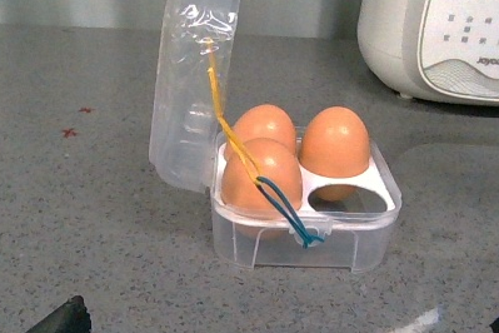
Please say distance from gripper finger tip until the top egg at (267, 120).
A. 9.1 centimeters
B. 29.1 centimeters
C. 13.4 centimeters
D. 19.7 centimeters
D
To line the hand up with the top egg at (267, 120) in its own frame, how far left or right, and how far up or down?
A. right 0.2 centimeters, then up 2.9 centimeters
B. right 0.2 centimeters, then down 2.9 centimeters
B
